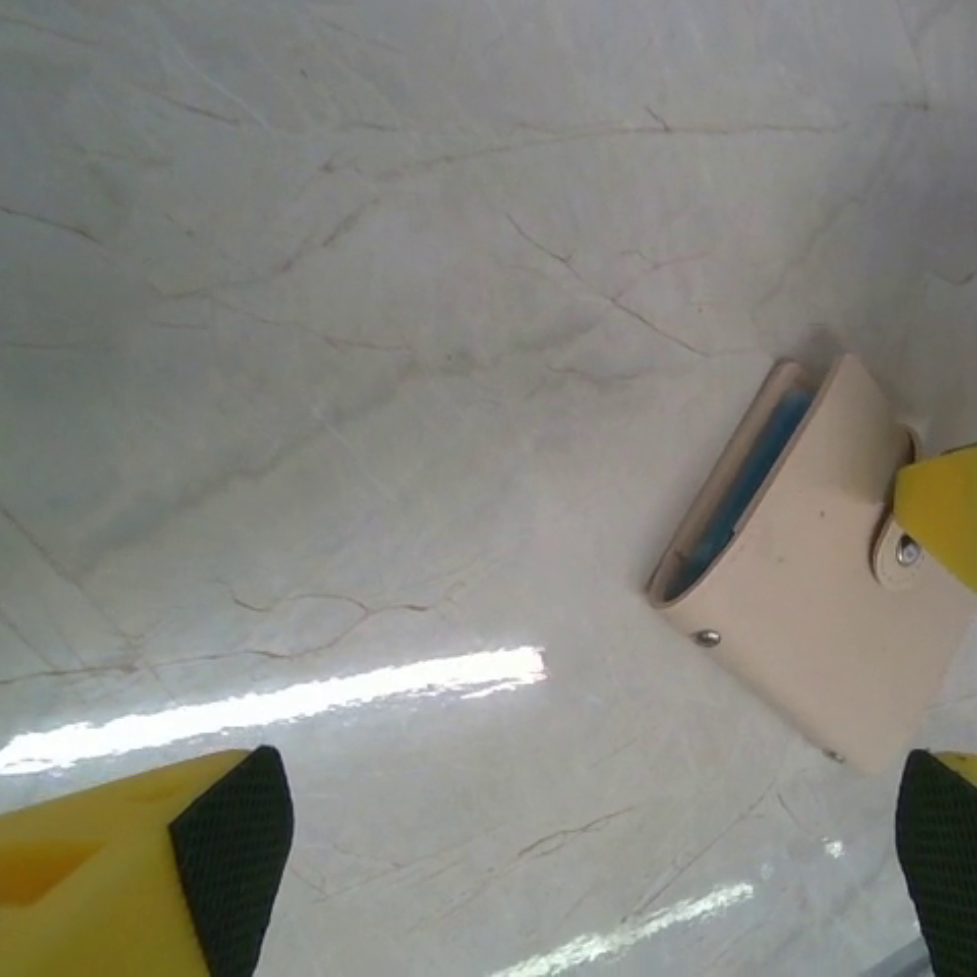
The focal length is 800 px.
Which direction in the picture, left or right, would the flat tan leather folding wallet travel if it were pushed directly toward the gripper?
left
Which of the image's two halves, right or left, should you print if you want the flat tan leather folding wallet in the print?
right
